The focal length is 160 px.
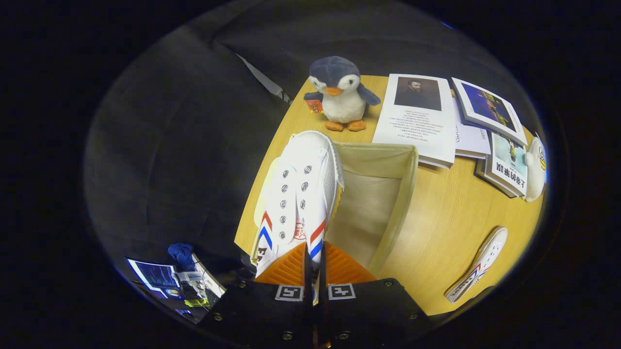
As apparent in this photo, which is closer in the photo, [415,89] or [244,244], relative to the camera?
[415,89]

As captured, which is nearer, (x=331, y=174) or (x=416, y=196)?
(x=331, y=174)

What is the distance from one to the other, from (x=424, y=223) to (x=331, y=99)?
1.247 ft

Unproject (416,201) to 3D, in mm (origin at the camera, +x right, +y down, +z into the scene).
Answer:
(222, 52, 299)

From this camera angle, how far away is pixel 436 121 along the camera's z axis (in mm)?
230

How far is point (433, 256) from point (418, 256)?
0.040 metres

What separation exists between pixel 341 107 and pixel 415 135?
17.8 centimetres

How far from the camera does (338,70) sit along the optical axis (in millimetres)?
222

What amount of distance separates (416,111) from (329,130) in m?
0.260

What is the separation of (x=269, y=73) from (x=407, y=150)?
3.044ft

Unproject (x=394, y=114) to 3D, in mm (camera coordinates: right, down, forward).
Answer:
(173, -167, 291)

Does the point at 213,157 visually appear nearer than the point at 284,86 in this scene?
Yes

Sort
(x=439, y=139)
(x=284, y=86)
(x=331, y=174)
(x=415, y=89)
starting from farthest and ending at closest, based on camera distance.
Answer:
1. (x=284, y=86)
2. (x=415, y=89)
3. (x=439, y=139)
4. (x=331, y=174)

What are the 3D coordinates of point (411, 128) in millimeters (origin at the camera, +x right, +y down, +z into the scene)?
(192, -120, 262)

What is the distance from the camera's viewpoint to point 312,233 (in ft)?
0.398

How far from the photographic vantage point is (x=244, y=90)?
2.220 ft

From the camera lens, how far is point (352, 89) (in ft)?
0.880

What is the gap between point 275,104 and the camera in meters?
0.872

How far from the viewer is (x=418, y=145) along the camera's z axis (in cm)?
24.7

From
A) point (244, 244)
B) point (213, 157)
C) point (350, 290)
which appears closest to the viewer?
point (350, 290)

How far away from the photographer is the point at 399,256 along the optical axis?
0.916 ft

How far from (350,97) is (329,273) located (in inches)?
14.02

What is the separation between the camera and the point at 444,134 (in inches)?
8.58
